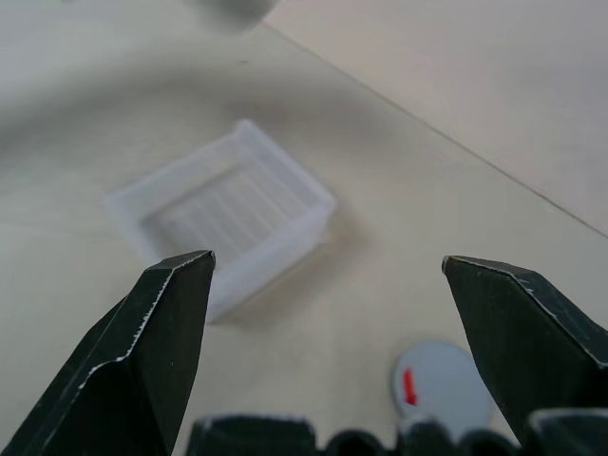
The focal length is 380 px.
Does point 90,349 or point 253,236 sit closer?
point 90,349

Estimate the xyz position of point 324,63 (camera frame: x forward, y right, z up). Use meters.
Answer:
(0.358, 0.024, 0.158)

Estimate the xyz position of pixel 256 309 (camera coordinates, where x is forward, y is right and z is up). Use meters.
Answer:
(0.218, -0.025, -0.048)

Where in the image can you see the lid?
[442,386]

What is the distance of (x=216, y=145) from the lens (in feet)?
0.942

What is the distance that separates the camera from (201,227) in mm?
249

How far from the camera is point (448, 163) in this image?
0.284m

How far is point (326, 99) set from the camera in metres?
0.326

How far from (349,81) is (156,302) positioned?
1.050ft

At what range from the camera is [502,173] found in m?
0.279

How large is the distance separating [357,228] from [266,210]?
0.063 m

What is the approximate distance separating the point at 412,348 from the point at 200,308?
0.147m

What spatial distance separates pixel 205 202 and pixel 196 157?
4.3 cm

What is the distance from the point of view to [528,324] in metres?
0.069

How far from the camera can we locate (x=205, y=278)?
0.318ft

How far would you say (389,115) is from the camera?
31.5 centimetres

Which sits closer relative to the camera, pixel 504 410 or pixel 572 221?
pixel 504 410

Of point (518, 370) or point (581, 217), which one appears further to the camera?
point (581, 217)
